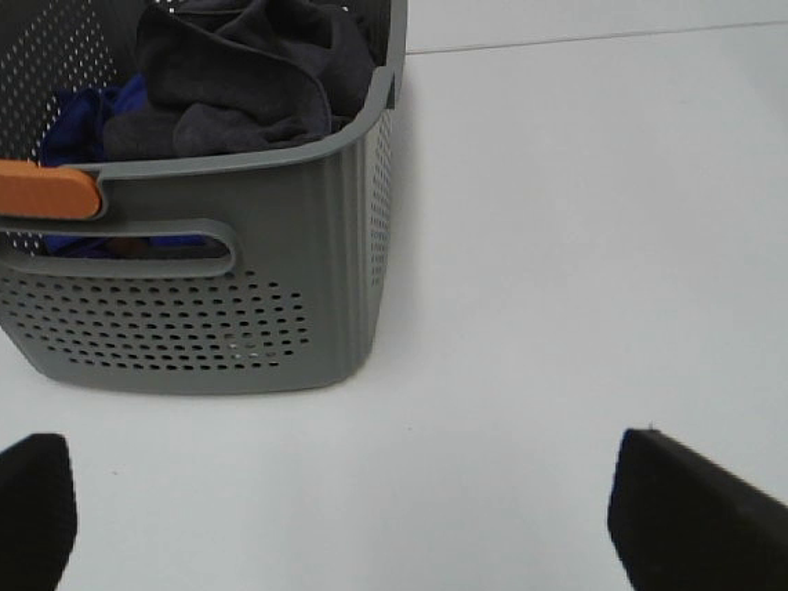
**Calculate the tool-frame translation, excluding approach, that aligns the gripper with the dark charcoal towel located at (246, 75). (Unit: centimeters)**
Correction is 5.9cm to the left and 5.2cm up.

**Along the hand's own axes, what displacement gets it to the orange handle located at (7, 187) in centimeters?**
14.2cm to the left, 1.4cm up and 19.4cm forward, gripper frame.

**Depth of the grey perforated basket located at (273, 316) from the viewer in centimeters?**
Estimated at 37.2cm.

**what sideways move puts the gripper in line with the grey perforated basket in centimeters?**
For the grey perforated basket: 3.5cm to the left.

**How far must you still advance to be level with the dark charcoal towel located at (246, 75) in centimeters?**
Still 37.5cm.

